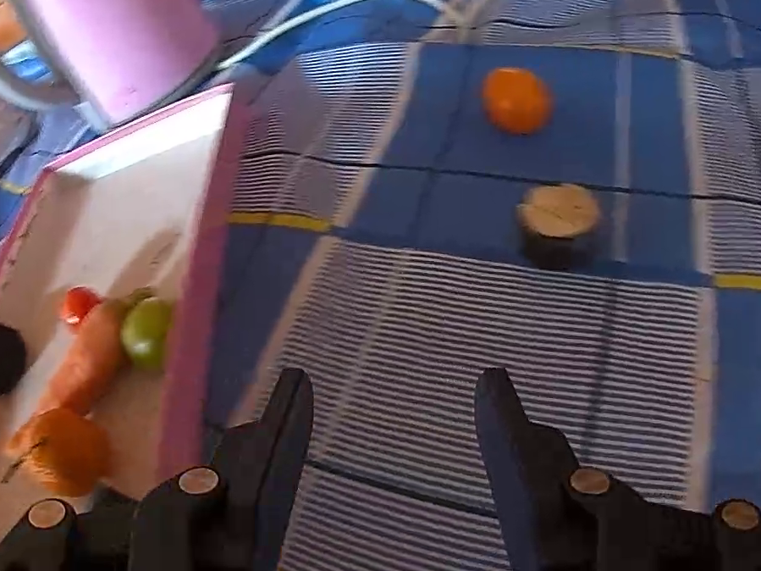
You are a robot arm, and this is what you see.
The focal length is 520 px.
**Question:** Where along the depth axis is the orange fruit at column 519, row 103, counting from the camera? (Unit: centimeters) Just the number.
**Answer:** 25.5

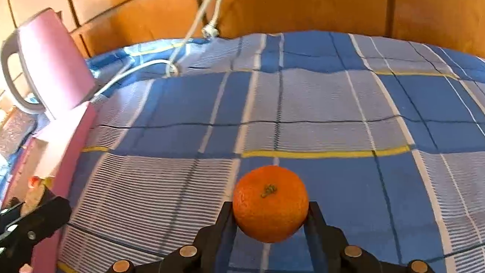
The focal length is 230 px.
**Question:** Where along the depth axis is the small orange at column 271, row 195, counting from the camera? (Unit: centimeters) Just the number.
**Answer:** 10.1

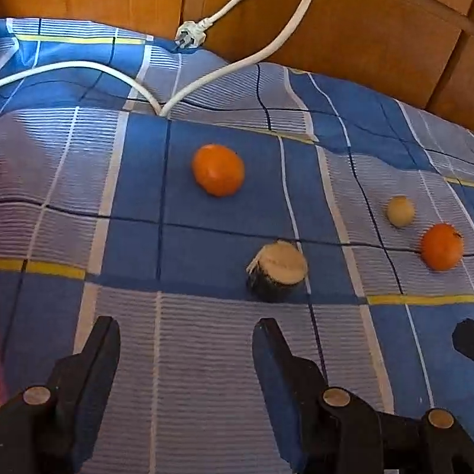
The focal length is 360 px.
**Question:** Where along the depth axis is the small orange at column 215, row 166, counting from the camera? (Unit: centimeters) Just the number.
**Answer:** 24.7

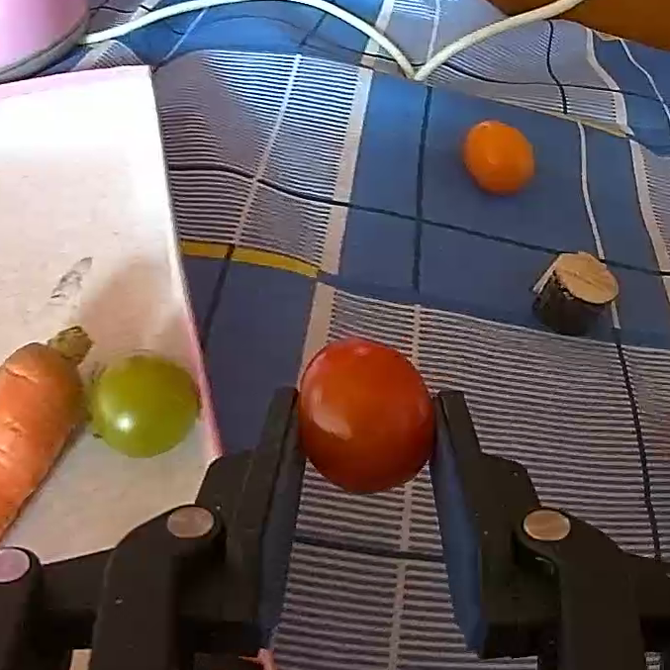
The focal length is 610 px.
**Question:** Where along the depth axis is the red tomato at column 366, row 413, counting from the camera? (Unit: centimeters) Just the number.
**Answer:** 10.6

